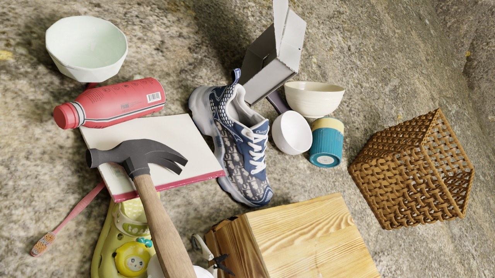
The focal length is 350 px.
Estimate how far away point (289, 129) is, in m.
0.814
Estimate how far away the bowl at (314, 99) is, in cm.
89.6
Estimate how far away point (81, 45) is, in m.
0.532
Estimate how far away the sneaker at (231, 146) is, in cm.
68.1
